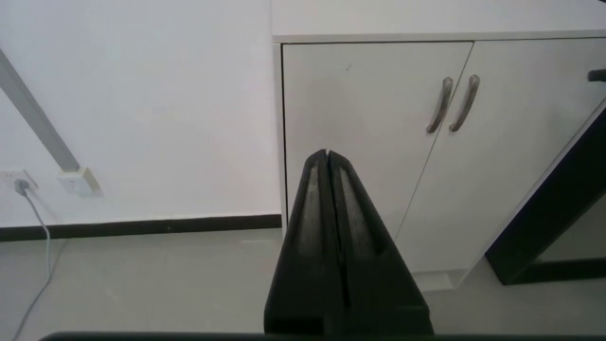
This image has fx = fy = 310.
The spot at pixel 56,144 is how far from the spot at pixel 492,269, in millimeters? Roughly is fine. Format: JSON

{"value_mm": 1372}

Please report the distance between the lens and the spot at pixel 140,66. Measure in millimeters. Roughly is fine. Format: JSON

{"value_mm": 699}

Between the spot at pixel 369,32 and the spot at pixel 99,67, which is nearer the lens? Format: JSON

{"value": "spot at pixel 369,32"}

What's the camera depth reading for the spot at pixel 56,144, in millimeters? Roughly is fine. Format: JSON

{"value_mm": 818}

How far off is the spot at pixel 415,234 from whoever took this picture, in millimeters? Roughly is fine. Format: JSON

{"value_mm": 739}

Camera distance of the spot at pixel 492,269, in millimeters? Roughly is fine. Format: JSON

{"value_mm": 1036}

